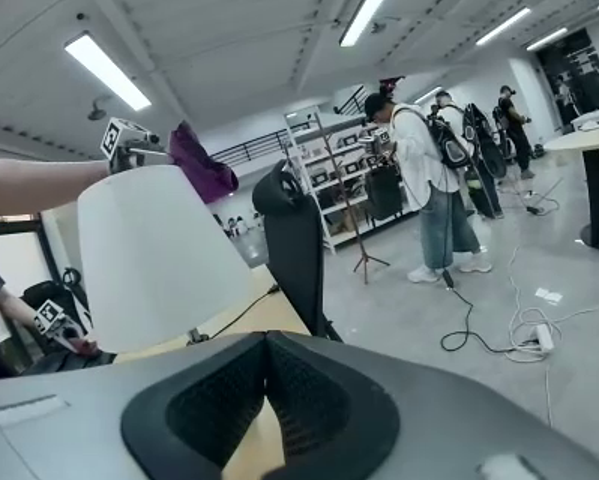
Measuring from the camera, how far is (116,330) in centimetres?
16.0

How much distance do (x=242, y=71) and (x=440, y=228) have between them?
3004 mm

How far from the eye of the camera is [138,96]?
1.634 m

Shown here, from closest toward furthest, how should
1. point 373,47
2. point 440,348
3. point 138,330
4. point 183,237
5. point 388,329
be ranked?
point 138,330, point 183,237, point 440,348, point 388,329, point 373,47

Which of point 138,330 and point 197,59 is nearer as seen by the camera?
point 138,330

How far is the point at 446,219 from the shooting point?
1.491 m

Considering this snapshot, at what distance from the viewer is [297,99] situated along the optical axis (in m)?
3.493

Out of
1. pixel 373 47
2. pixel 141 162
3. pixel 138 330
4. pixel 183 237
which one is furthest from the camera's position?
pixel 373 47

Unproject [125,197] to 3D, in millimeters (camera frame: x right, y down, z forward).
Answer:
(-164, -39, 175)

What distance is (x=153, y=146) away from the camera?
1.127 feet

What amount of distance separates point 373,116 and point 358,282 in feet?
4.960

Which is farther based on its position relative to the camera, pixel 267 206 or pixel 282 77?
pixel 282 77

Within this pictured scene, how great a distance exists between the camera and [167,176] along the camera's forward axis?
21.0 cm

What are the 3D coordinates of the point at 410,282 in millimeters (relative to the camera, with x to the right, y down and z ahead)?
(962, 374, 1908)

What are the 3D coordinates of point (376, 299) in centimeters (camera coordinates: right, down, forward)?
(64.5, 49.8, 188.2)

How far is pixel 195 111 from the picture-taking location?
306.1cm

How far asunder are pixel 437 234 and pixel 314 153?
2153mm

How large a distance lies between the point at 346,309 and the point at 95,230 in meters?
1.915

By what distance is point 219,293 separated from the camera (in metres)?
0.204

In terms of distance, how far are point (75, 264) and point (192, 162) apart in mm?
3051

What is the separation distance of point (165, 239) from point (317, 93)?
4.178m

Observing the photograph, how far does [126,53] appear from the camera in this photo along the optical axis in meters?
1.305

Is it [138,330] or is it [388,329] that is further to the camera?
[388,329]
